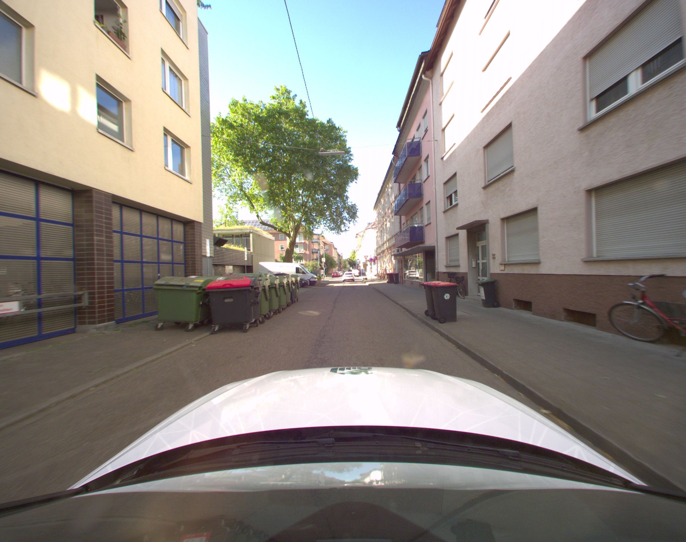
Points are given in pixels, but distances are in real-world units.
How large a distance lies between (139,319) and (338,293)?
36.9 feet

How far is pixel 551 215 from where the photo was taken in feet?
20.6

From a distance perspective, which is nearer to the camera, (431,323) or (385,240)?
(431,323)

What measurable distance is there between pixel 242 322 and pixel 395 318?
460 cm

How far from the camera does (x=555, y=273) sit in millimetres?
6209

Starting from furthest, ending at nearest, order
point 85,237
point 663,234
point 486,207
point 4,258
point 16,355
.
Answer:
point 486,207 > point 85,237 > point 4,258 > point 16,355 > point 663,234

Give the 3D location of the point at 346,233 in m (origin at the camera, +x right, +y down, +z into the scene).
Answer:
(-0.27, -5.59, 40.36)

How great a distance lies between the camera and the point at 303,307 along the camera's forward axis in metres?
11.3

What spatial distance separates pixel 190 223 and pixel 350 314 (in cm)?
789

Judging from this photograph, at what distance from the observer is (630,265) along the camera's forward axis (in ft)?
14.9

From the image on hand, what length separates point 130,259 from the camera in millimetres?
8241

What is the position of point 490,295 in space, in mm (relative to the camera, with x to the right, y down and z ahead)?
(4730, 844, 8516)

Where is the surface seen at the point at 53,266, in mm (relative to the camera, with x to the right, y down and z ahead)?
(-7026, -71, 6127)

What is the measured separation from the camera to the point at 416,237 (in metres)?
16.7

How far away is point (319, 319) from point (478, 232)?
711cm

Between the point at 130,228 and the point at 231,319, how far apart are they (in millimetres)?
4837

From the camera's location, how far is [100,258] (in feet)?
22.2

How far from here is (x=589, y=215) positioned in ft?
17.8

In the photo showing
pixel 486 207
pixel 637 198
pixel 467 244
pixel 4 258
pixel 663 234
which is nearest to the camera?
pixel 663 234

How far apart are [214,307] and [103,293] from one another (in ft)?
9.63

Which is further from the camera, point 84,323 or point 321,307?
point 321,307

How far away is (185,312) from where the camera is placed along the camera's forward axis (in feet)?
22.8

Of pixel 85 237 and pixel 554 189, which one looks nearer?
pixel 554 189
